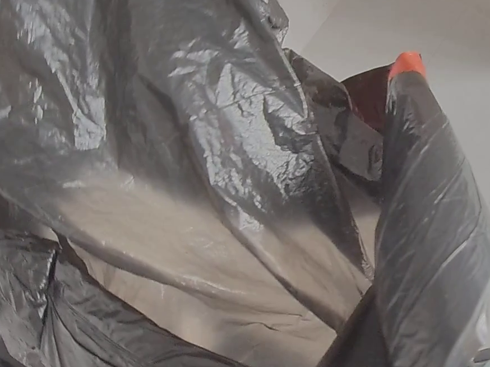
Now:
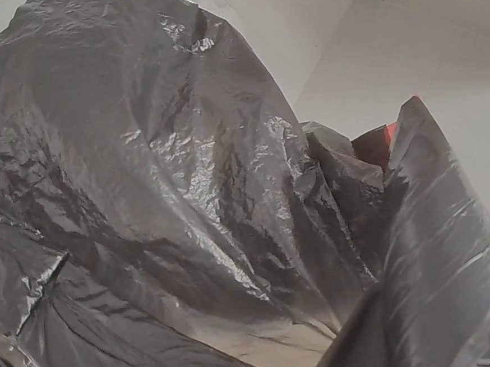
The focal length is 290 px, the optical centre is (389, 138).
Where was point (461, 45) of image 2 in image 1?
[467, 26]
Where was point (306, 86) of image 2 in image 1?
[309, 44]
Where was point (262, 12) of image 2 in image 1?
out of view
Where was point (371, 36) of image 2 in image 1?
[380, 5]
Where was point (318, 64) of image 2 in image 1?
[324, 25]
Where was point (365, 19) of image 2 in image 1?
out of view
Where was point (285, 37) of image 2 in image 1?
out of view
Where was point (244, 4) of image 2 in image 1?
out of view
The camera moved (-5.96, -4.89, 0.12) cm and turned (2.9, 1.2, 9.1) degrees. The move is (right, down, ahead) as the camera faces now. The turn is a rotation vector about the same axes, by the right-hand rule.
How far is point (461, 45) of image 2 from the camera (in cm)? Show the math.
Same point in image 1: (467, 26)
Lens distortion: too large to triangulate
Depth ≈ 94.3 cm
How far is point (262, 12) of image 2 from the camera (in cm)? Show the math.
Same point in image 1: out of view, so can't triangulate
Depth ≈ 63.2 cm
